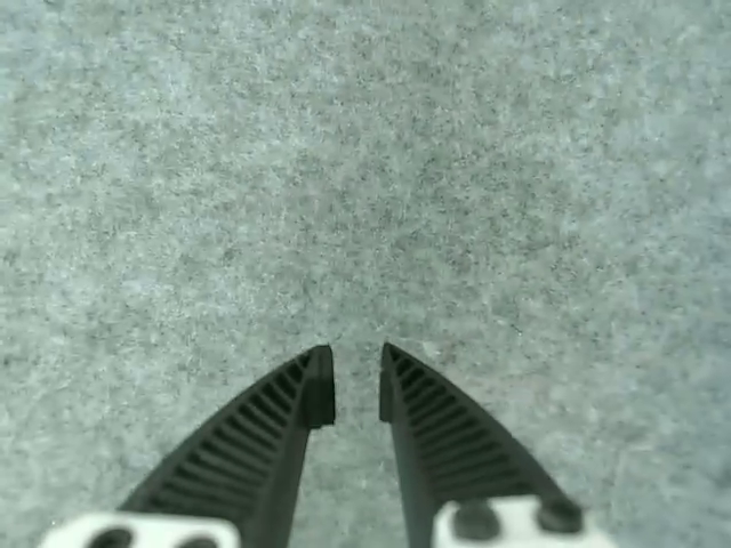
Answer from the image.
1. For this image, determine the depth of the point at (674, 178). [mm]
207 millimetres
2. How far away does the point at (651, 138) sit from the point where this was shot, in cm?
21 centimetres
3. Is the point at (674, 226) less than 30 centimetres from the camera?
yes
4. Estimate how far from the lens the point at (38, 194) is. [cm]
17 centimetres
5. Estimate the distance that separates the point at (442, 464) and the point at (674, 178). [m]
0.18 metres
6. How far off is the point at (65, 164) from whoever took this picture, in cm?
17 centimetres
